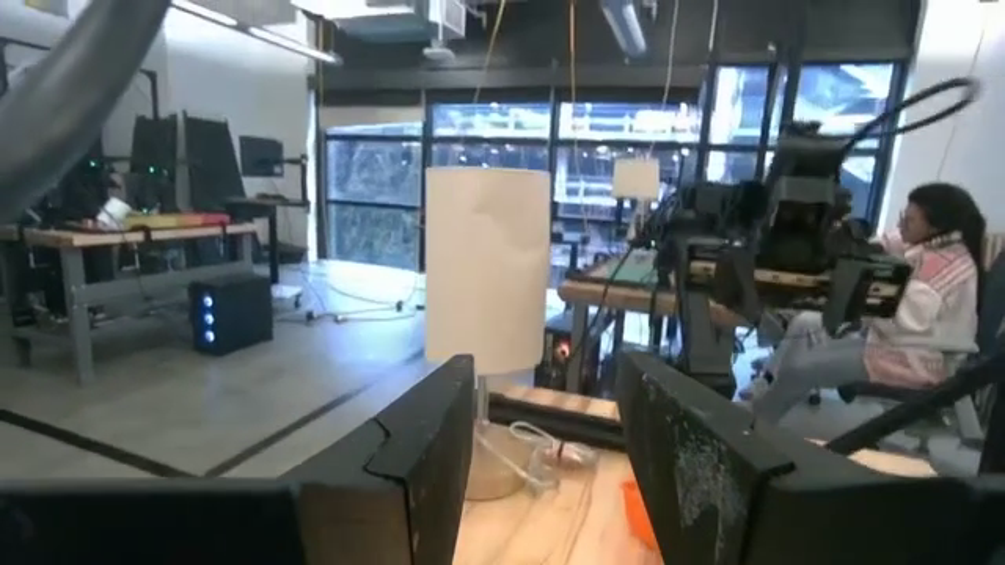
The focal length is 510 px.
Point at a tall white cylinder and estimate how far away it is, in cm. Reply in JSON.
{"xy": [489, 269], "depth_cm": 60.1}
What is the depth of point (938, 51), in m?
3.464
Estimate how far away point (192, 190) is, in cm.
411.2
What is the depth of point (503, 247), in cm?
59.9
